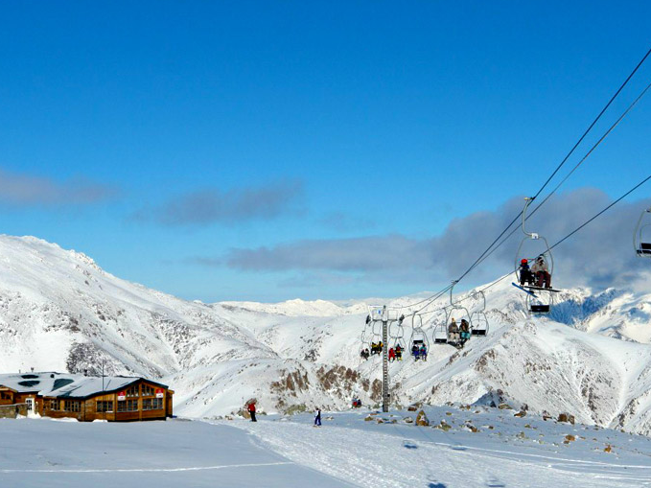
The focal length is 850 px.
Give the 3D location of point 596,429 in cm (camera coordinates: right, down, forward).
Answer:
(2294, 1573, 7120)

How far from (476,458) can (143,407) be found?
36238 mm

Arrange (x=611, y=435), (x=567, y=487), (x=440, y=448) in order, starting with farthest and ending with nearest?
(x=611, y=435) → (x=440, y=448) → (x=567, y=487)

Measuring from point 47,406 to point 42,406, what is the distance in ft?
2.22

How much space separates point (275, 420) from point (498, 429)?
2080cm

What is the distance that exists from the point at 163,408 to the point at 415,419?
894 inches

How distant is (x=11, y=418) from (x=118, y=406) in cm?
858

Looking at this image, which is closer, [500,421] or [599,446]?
[599,446]

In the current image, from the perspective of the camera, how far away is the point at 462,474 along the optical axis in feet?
130

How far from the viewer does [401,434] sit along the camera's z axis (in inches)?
2226

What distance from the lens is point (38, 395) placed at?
251 ft

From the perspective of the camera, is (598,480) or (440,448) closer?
(598,480)

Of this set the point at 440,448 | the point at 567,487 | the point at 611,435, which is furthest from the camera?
the point at 611,435

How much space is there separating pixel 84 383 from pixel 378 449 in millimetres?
35974

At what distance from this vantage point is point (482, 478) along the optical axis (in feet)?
125

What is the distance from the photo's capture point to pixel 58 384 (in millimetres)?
77706

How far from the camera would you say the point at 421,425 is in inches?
2512

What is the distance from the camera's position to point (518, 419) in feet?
233

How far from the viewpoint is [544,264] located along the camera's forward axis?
3145 centimetres

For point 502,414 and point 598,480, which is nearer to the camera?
point 598,480

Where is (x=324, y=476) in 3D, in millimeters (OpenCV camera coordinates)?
(-31, 9811, 35929)

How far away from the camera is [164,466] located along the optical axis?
37246 millimetres

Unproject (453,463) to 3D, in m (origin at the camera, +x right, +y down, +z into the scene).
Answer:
(6.52, 11.21, 43.31)
